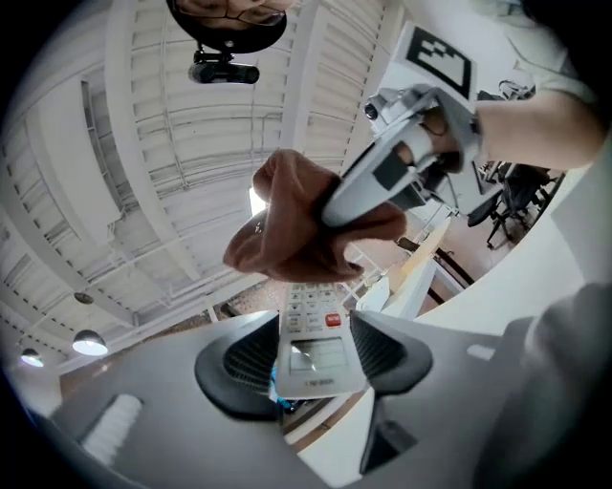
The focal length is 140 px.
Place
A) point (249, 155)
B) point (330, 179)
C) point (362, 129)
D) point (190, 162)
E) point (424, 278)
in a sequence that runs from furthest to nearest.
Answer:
point (362, 129) > point (249, 155) > point (190, 162) > point (424, 278) > point (330, 179)

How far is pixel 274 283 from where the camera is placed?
2869 millimetres

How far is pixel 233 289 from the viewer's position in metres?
2.579

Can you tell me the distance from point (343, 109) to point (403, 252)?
4328mm

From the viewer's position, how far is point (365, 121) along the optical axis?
86.84 inches

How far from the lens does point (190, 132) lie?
1094mm

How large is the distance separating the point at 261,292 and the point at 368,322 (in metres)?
2.943

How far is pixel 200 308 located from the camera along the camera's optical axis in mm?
2188

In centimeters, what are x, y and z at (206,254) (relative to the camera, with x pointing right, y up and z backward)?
(-184.1, -23.7, -226.8)

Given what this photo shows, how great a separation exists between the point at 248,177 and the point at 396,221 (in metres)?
2.258

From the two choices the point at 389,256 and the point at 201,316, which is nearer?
the point at 201,316

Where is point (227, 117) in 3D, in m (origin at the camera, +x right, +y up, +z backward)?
(-0.949, 1.432, -1.238)

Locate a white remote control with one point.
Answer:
(314,343)

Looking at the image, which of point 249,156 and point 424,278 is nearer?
point 424,278

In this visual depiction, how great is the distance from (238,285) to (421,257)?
296.2 centimetres

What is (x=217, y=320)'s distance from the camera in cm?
205.2

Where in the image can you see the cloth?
(295, 230)

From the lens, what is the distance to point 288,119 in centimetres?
157.2

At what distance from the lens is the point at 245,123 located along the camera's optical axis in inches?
55.58
